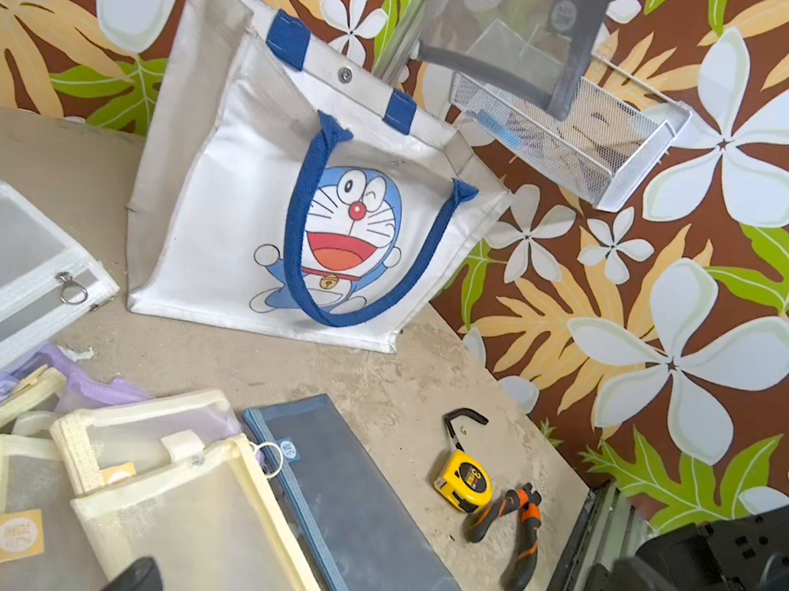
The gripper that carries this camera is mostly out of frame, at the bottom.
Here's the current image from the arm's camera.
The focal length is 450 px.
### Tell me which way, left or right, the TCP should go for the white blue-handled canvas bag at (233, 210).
left

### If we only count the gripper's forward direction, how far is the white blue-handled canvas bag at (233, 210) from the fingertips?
around 0.301 meters

